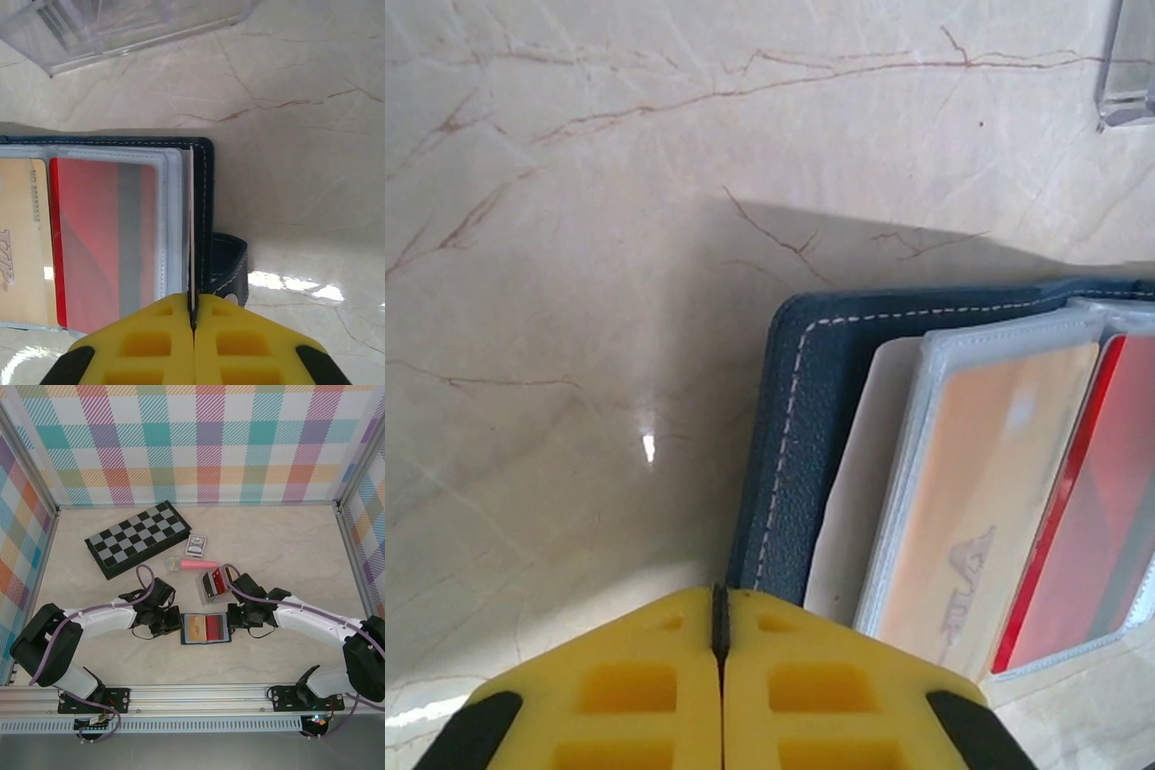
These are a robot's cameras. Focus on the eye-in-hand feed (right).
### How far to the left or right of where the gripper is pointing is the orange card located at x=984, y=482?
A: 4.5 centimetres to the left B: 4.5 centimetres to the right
B

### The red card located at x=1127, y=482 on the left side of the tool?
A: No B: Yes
A

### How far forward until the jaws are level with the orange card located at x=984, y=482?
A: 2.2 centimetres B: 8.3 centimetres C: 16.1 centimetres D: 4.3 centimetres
A

